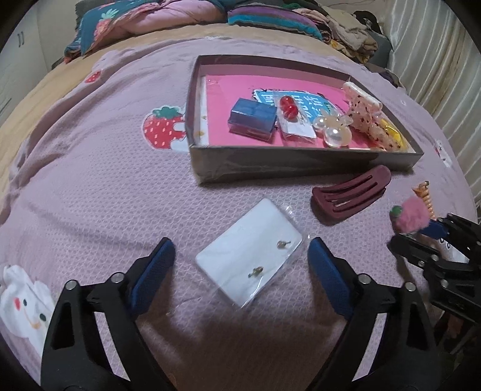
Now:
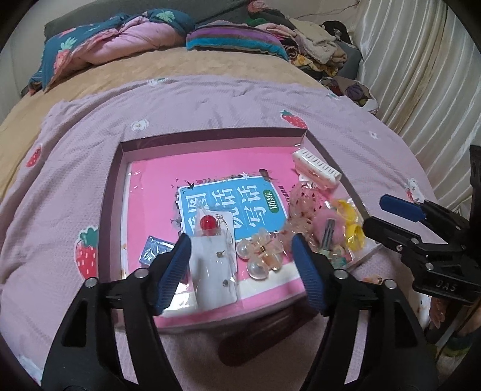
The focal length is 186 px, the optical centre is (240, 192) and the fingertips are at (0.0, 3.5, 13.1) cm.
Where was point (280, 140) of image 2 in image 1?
[331, 80]
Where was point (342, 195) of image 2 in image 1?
[385, 121]
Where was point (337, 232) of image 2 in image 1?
[386, 135]
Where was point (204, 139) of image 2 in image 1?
[272, 65]
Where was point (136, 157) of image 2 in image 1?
[210, 71]
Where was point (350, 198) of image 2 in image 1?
[392, 123]
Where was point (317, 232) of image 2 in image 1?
[370, 131]
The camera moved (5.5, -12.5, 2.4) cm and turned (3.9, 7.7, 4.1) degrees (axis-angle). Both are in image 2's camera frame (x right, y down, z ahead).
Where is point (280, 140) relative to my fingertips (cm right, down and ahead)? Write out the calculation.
In image 1: (331, 80)
Lens distortion: too large to triangulate
Estimated depth ≈ 29.9 cm
Right of the camera ≈ 6.8 cm
Down from the camera ≈ -8.7 cm
Offset = (right, down, depth) − fingertips = (6.8, -8.7, 29.9) − (0.0, 3.5, 13.1) = (6.8, -12.2, 16.8) cm
If I closed now, would that point be between the fingertips? no
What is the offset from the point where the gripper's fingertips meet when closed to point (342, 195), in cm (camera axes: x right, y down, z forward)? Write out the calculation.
In image 1: (385, 121)
Lens distortion: too large to triangulate
Estimated depth ≈ 24.2 cm
Right of the camera ≈ 15.0 cm
Down from the camera ≈ 0.4 cm
Offset = (right, down, depth) − fingertips = (15.0, 0.4, 24.2) − (0.0, 3.5, 13.1) = (15.0, -3.1, 11.1) cm
If I closed now, would that point be between the fingertips? no
